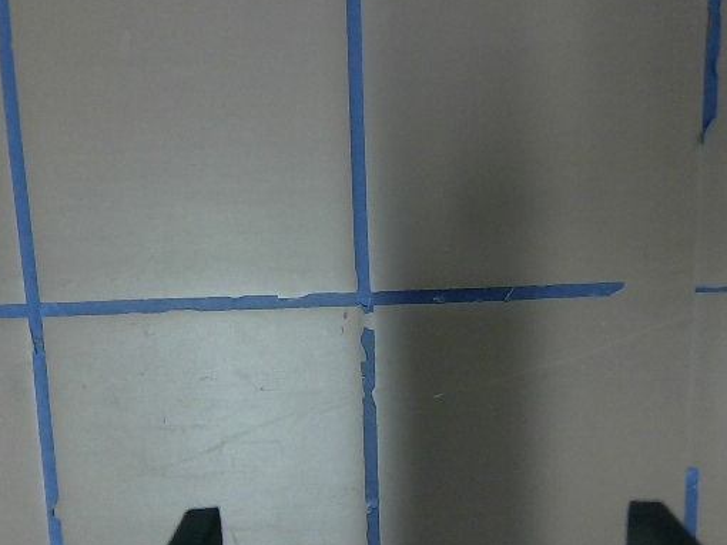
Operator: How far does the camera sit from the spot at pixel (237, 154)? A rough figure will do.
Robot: 47 centimetres
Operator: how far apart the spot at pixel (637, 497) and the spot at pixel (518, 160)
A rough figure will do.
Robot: 27 centimetres
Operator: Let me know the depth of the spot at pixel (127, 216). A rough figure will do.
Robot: 47 centimetres
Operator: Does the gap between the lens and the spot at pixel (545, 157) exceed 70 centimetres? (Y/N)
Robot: N
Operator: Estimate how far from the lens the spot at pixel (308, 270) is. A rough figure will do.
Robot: 47 centimetres
